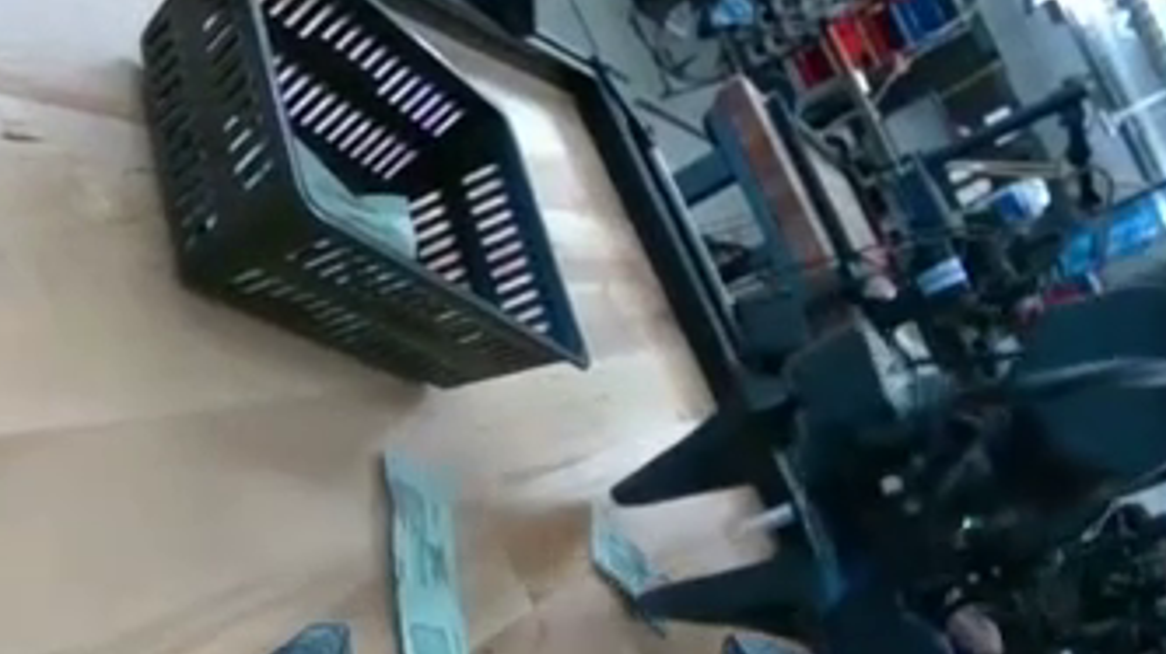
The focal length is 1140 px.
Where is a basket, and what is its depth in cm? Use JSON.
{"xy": [355, 173], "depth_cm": 41.5}
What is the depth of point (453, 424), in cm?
40.5
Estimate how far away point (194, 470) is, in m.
0.281
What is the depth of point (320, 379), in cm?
34.5
